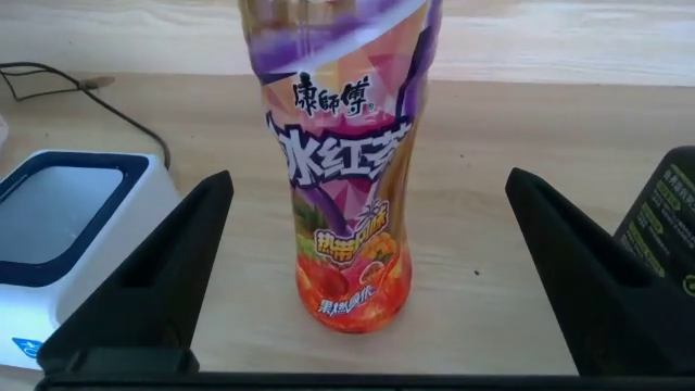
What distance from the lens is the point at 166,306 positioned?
2.88 inches

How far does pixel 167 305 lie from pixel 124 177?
16.5 cm

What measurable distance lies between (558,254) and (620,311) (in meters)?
0.022

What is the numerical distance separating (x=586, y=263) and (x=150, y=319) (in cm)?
9.4

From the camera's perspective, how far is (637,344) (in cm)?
6.7

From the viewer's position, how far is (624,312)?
0.070 m

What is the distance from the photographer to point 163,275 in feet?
0.256

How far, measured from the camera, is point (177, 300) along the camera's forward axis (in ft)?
0.258

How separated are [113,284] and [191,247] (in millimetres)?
18

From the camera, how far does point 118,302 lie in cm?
7.0

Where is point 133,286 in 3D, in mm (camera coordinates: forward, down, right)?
(75, 20, -46)

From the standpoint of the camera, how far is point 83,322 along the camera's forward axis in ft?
0.215

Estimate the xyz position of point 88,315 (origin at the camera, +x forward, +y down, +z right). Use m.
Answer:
(0.067, 0.023, -0.049)

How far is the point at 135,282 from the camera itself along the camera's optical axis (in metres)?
0.076

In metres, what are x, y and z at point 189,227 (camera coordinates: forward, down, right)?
(0.091, 0.008, -0.041)

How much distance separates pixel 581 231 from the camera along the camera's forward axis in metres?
0.090

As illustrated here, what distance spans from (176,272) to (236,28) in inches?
15.00
